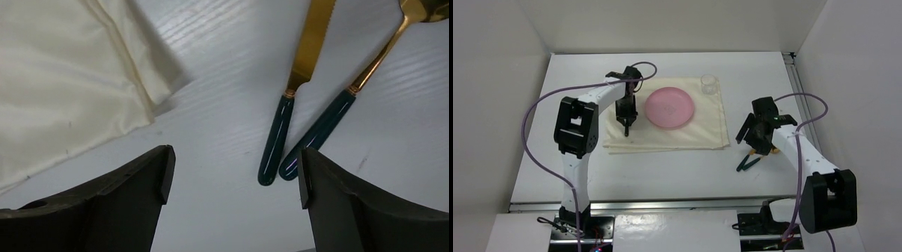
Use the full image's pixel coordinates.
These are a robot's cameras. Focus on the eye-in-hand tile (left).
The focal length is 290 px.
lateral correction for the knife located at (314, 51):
Right
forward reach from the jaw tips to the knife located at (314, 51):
3.0 inches
